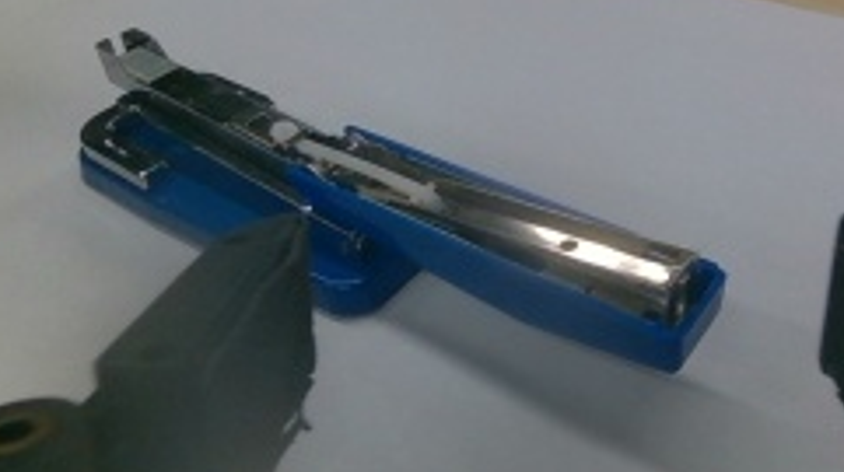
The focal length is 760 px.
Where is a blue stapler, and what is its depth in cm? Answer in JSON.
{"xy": [208, 162], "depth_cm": 22.7}
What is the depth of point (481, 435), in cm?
17.2
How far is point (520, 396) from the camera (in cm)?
18.0
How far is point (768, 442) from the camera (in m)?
0.167
